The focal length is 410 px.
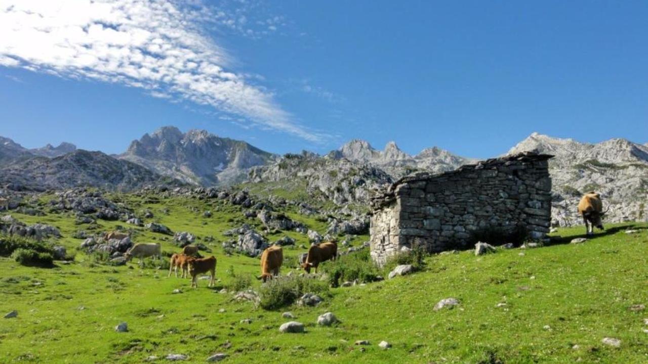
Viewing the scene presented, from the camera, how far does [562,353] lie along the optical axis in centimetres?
1008

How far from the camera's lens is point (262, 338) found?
14070 millimetres

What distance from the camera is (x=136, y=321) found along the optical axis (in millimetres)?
17969

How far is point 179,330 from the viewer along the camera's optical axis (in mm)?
15914

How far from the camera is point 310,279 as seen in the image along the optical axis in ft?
68.3

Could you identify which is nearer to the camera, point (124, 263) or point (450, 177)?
point (450, 177)

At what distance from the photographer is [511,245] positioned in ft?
72.0

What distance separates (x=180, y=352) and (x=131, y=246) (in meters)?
35.9

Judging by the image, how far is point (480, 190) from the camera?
24.5 m

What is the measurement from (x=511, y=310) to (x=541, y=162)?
14.1 meters

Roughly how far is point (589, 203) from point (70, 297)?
99.1ft

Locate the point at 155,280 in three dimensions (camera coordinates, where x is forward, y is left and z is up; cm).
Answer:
(2984, 1216, -713)

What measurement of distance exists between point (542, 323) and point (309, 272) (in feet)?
58.6

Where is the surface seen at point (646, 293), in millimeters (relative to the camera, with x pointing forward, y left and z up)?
(12812, -9964, -3467)

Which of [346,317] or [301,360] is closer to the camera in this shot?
[301,360]

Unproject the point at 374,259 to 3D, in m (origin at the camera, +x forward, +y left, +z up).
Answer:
(27.58, -3.35, -5.14)

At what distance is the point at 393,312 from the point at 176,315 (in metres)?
9.82

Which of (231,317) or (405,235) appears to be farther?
(405,235)

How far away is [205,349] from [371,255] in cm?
1653

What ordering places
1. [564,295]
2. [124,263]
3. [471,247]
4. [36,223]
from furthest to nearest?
[36,223], [124,263], [471,247], [564,295]

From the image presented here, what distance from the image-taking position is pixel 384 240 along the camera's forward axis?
1035 inches

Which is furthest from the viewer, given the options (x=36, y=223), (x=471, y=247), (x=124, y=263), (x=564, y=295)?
(x=36, y=223)

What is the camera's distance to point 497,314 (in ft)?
43.4
